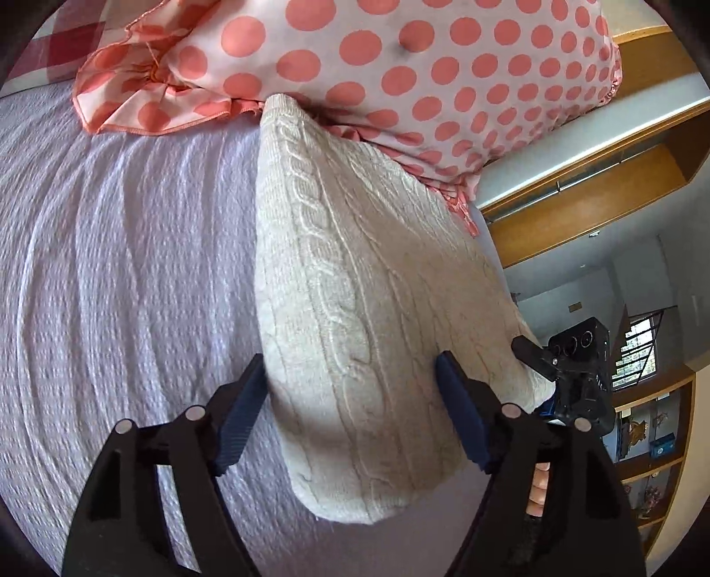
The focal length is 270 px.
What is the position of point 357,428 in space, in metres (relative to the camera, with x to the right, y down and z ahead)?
(0.001, 0.046, 0.084)

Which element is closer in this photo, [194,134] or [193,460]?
[193,460]

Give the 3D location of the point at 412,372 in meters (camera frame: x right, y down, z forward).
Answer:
(0.024, 0.033, 0.105)

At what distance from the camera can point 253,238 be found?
0.128 meters

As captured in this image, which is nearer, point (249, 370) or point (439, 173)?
point (249, 370)

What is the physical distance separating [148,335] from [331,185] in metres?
0.113

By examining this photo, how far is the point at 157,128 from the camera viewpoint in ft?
0.325

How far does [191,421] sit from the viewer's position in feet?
0.212

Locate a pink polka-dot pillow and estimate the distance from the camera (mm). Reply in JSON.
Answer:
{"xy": [421, 66], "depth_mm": 144}

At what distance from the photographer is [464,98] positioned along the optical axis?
0.599ft

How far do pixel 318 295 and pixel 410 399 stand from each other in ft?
0.174

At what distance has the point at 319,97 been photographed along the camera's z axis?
0.513 ft

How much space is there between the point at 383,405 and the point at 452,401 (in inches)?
1.11

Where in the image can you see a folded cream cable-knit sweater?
[355, 301]

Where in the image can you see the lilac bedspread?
(111, 266)

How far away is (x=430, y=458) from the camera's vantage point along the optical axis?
90 millimetres

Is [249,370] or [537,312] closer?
[249,370]

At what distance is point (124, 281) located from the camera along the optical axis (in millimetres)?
78

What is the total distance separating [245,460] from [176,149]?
0.502ft

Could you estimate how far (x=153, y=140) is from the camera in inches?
3.81
